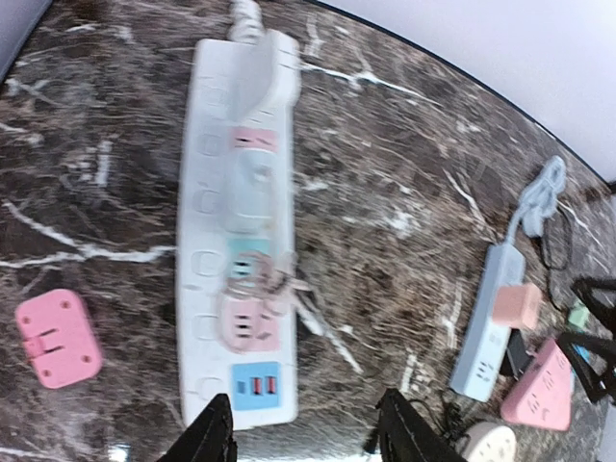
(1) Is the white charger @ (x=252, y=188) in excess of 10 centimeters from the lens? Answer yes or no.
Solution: yes
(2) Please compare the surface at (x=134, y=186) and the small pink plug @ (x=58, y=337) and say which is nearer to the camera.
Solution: the small pink plug @ (x=58, y=337)
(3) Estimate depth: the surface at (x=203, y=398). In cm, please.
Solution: 19.2 centimeters
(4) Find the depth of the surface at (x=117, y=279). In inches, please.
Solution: 8.4 inches
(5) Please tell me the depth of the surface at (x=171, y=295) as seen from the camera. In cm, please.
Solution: 22.6 centimeters
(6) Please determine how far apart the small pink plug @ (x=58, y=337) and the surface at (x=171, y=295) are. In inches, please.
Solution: 3.6 inches
